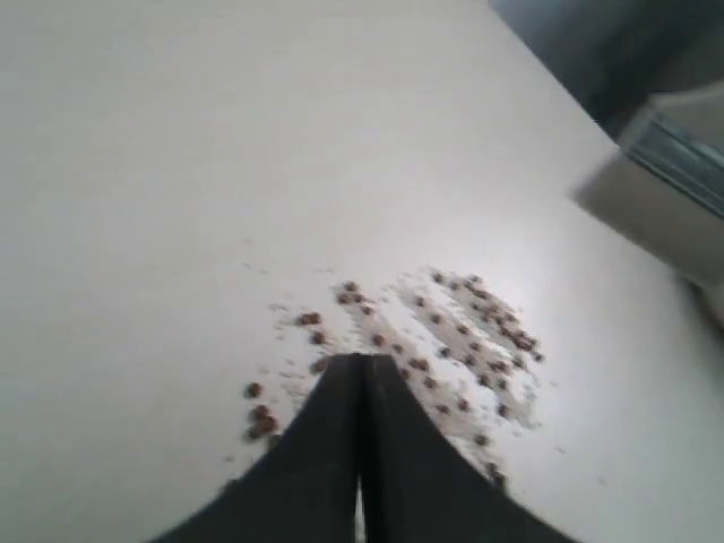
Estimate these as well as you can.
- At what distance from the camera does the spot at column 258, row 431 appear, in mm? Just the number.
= 301
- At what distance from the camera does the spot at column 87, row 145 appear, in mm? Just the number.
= 349
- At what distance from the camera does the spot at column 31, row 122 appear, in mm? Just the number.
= 337
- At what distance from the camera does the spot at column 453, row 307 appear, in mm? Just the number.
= 444
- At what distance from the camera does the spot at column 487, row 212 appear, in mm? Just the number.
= 555
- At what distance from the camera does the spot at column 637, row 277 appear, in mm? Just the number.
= 643
